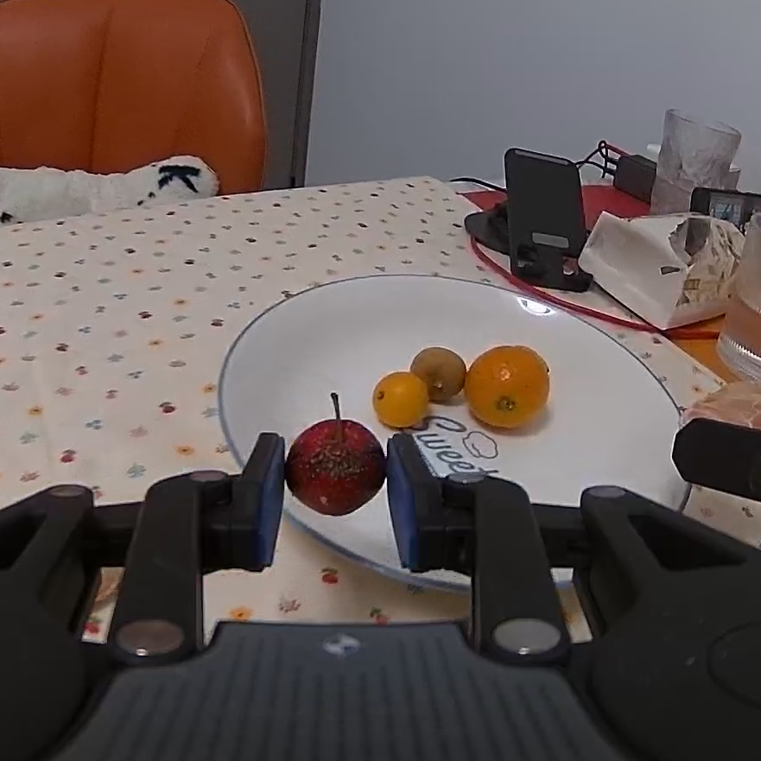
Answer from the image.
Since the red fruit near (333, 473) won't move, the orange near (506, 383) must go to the left in the image to meet it.
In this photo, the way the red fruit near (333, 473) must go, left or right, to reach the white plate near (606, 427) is right.
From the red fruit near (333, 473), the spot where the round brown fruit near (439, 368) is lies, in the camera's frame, 4.8 cm right, 0.5 cm up and 16.1 cm forward.
